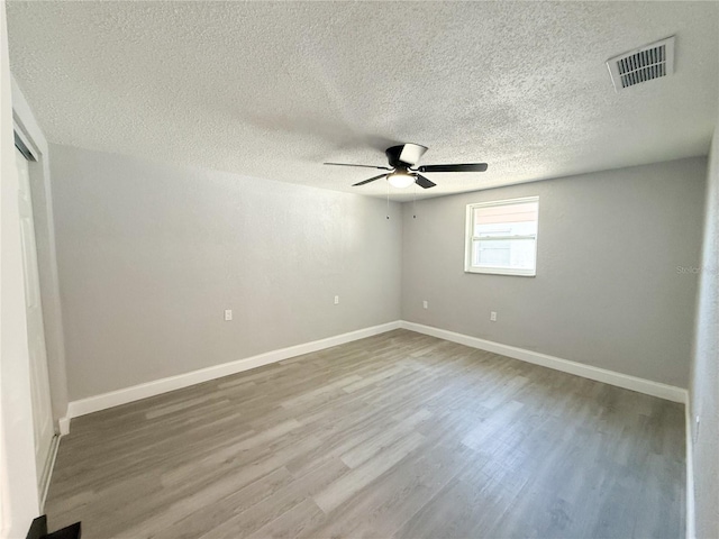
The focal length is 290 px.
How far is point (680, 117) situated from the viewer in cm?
188

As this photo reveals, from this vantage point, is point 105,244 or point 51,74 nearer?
point 51,74

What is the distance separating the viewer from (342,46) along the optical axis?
128cm

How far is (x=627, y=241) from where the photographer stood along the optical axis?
2.98 meters

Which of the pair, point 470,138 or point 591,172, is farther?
point 591,172

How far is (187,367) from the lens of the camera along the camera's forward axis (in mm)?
3016

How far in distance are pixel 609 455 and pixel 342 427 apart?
76.7 inches

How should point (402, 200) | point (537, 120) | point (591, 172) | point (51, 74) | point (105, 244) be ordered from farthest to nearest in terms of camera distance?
1. point (402, 200)
2. point (591, 172)
3. point (105, 244)
4. point (537, 120)
5. point (51, 74)

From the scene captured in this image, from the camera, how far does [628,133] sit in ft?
7.00

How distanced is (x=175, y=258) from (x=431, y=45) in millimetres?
2904

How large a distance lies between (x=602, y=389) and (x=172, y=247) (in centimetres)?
470

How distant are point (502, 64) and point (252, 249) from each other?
296cm

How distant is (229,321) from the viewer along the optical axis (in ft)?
10.8

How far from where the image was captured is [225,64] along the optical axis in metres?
1.39

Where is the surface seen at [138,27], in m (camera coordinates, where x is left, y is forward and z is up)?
(0.90, 1.17, 0.99)

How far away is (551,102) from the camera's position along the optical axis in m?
1.71

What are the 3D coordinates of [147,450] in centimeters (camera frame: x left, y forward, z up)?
(153, 206, -131)

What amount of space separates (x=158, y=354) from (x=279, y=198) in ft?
7.06

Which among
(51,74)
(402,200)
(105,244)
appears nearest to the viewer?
(51,74)

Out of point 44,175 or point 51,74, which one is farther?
point 44,175

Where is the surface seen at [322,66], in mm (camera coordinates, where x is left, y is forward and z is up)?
(181, 1410, 1003)

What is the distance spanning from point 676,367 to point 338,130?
12.6 feet

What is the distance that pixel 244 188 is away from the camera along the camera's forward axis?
333cm
